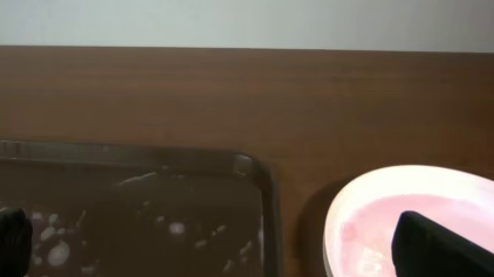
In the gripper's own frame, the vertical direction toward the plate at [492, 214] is down.
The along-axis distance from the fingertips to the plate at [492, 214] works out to 163 millimetres.
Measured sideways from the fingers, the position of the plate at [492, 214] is 226 millimetres to the right.
